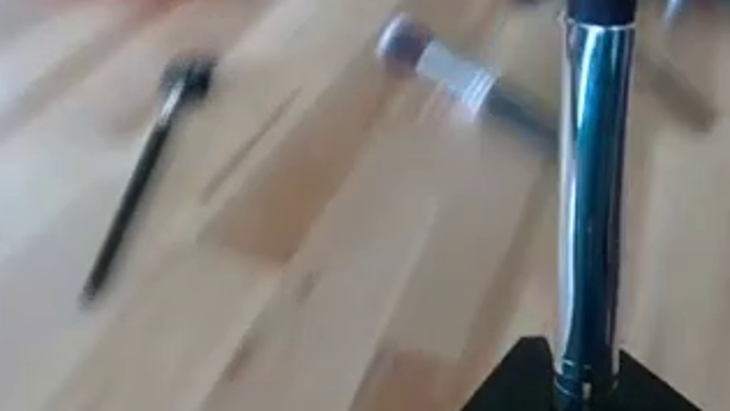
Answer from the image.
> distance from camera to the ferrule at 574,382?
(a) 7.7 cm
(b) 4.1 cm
a
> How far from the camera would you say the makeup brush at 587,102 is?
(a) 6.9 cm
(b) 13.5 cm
a
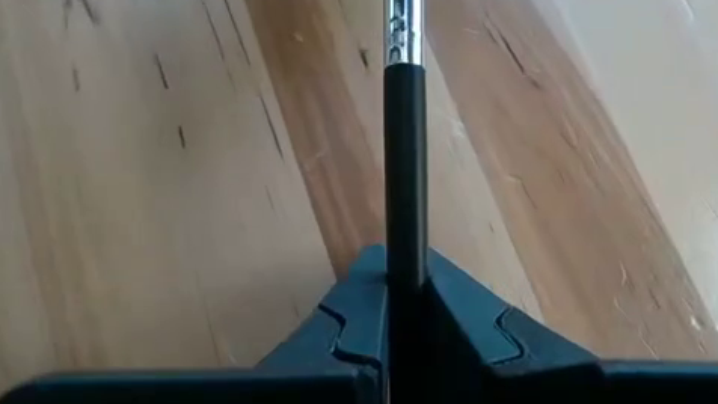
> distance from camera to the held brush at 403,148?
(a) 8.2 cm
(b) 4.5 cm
a
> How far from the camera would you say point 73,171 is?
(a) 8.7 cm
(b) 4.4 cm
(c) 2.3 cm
a
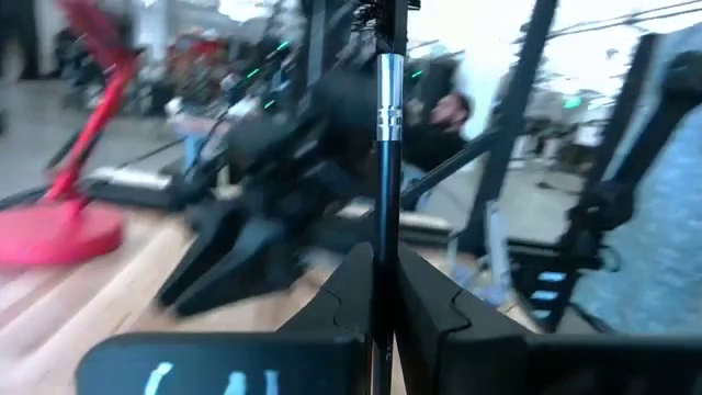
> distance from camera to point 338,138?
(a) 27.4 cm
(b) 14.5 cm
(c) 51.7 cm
a
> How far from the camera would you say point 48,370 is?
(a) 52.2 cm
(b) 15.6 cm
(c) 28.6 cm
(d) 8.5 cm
c
